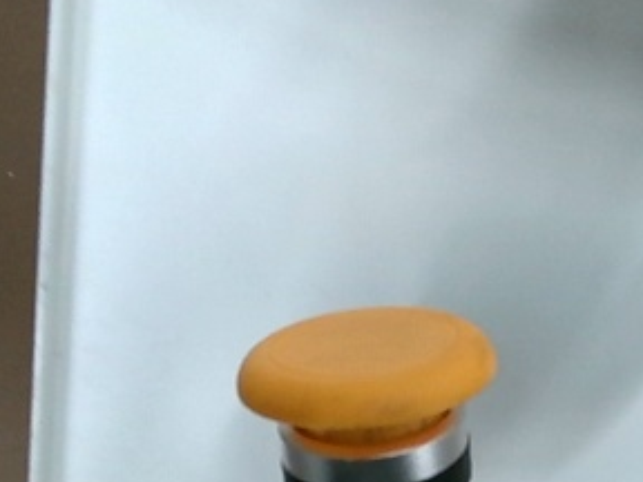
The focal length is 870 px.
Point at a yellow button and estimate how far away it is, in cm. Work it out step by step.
Location: (360, 378)
Endpoints: (240, 378), (490, 378)
Size in pixels = 490 − 240 = 250 px
Actual size ≈ 3.9 cm
Depth = focal length × actual size / size in pixels = 870 × 3.9 / 250 = 13.6 cm
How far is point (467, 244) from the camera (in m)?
0.183
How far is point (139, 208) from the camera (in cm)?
17.1
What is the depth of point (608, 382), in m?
0.198
